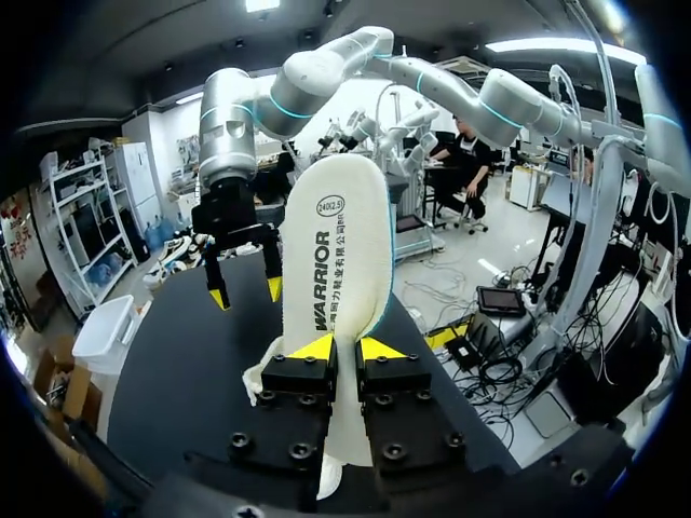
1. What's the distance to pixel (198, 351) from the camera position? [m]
0.367 metres
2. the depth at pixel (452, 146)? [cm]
226.1 centimetres
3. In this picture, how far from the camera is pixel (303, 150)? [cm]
396.1 centimetres
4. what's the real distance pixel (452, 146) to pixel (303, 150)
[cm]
275.9 centimetres
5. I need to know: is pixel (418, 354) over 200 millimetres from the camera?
Yes
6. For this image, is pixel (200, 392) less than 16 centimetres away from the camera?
No
